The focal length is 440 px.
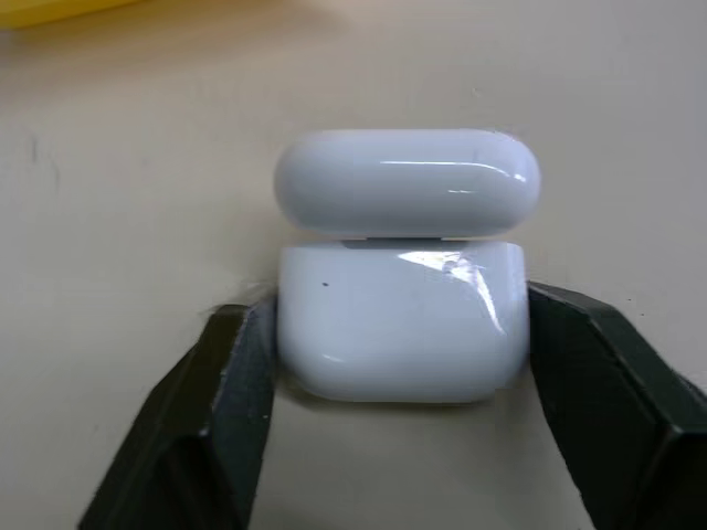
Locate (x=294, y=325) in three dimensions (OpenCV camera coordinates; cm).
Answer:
(-1.0, 1.1, 8.4)

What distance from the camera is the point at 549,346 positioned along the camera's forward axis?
8.2cm

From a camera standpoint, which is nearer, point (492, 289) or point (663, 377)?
point (663, 377)

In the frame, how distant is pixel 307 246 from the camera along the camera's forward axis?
87 millimetres

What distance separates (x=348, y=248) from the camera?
0.09m

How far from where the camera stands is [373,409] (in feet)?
0.31

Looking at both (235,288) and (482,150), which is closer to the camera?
(482,150)

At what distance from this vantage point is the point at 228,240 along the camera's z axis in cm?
11.2

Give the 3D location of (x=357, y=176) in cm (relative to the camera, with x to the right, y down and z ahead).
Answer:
(0.2, -1.6, 7.7)

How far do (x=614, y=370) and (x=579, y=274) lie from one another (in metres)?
0.05

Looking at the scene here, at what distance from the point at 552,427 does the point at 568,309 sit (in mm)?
22

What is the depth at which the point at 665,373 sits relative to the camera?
0.201ft

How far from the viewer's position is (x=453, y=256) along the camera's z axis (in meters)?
0.08

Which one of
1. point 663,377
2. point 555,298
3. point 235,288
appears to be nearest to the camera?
point 663,377

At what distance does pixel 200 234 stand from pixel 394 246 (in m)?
0.06

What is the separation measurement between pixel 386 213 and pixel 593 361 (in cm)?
4.2

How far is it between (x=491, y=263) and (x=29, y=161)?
13.6 centimetres

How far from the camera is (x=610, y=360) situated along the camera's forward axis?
0.06 metres

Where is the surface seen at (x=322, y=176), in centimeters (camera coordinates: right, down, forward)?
(-0.5, -1.6, 7.7)

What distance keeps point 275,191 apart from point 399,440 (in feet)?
0.19

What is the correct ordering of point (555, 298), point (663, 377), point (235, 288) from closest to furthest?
1. point (663, 377)
2. point (555, 298)
3. point (235, 288)

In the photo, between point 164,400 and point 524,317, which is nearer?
point 164,400

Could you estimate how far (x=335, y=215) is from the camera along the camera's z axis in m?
0.08
